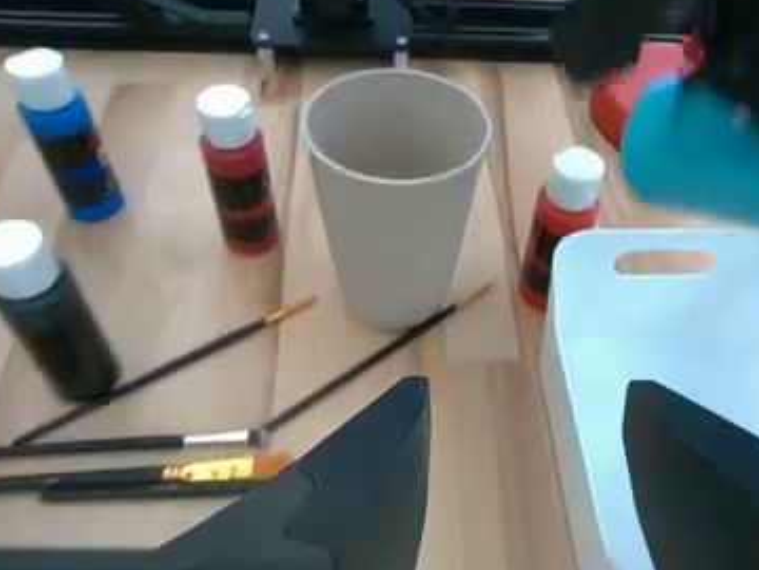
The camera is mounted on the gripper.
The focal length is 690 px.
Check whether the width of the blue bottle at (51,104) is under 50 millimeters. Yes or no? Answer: yes
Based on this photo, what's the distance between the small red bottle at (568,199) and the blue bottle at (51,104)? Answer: 280 millimeters
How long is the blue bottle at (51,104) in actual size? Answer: 100 millimeters
